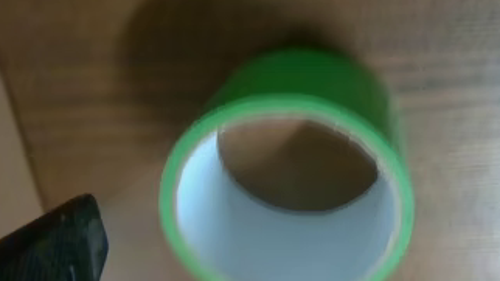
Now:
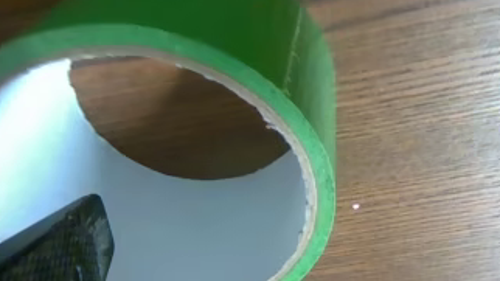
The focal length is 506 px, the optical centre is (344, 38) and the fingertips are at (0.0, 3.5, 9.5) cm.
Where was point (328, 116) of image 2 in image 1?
[406, 161]
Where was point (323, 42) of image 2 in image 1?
[401, 121]
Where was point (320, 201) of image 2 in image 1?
[402, 220]
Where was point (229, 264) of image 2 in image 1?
[321, 272]
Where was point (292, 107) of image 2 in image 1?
[388, 146]
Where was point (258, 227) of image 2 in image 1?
[341, 248]
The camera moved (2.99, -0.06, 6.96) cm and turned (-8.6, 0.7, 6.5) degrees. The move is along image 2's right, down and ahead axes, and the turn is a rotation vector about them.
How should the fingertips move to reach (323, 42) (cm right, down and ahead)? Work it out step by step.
Same point in image 1: (401, 121)
Lens distortion: small
Without the rotation = (401, 121) rotated by (8.6, -0.7, -6.5) degrees = (399, 38)
Shift in x = 399 - 323 = 76 px
Pixels from centre = 399 - 344 = 55 px
Depth = (focal length * move right - pixels from centre * move ahead) / shift = (506 * 2.99 - 55 * 6.96) / 76 = (1512.94 - 382.8) / 76 = 1130.14 / 76 = 14.9 cm
Right of the camera = (x - centre x) * depth / focal length = (323 - 344) * 14.9 / 506 = -0.6 cm
Down from the camera = (y - centre y) * depth / focal length = (42 - 38) * 14.9 / 506 = 0.1 cm
Offset = (right, down, depth) - fingertips = (-0.6, 0.1, 14.9) - (0.0, 3.5, 9.5) = (-0.6, -3.4, 5.4) cm
Would closing now pinch that exact spot? no
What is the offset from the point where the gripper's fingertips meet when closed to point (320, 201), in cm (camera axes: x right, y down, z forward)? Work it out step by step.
Same point in image 1: (402, 220)
Lens distortion: small
Without the rotation = (402, 220) rotated by (8.6, -0.7, -6.5) degrees = (409, 131)
Shift in x = 409 - 320 = 89 px
Pixels from centre = 409 - 344 = 65 px
Depth = (focal length * move right - pixels from centre * move ahead) / shift = (506 * 2.99 - 65 * 6.96) / 89 = (1512.94 - 452.4) / 89 = 1060.54 / 89 = 11.9 cm
Right of the camera = (x - centre x) * depth / focal length = (320 - 344) * 11.9 / 506 = -0.6 cm
Down from the camera = (y - centre y) * depth / focal length = (201 - 38) * 11.9 / 506 = 3.8 cm
Offset = (right, down, depth) - fingertips = (-0.6, 3.8, 11.9) - (0.0, 3.5, 9.5) = (-0.6, 0.3, 2.4) cm
Would closing now pinch that exact spot? no
